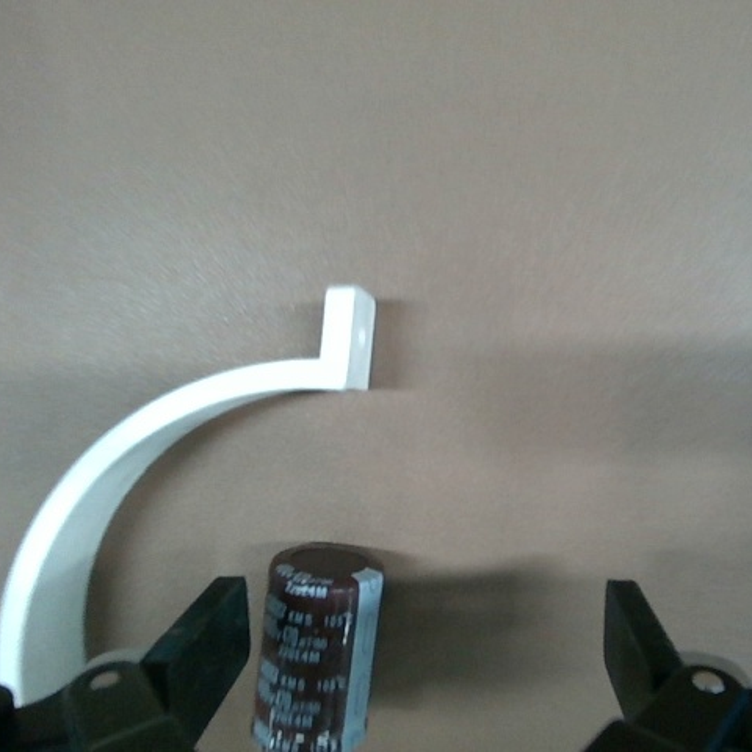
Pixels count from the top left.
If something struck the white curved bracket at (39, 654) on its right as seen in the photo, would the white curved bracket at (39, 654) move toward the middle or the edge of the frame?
the edge

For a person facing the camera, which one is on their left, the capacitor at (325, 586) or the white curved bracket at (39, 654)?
the capacitor

